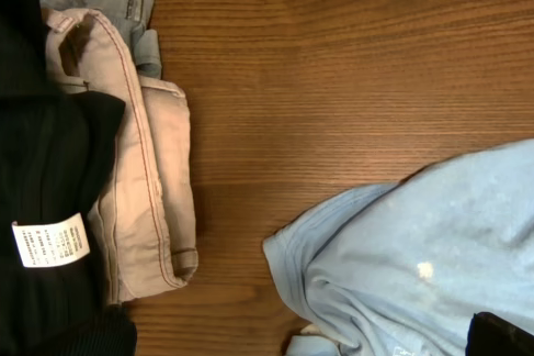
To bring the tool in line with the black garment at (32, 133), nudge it left.
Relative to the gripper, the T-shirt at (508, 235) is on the right.
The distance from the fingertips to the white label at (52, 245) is sixteen centimetres.
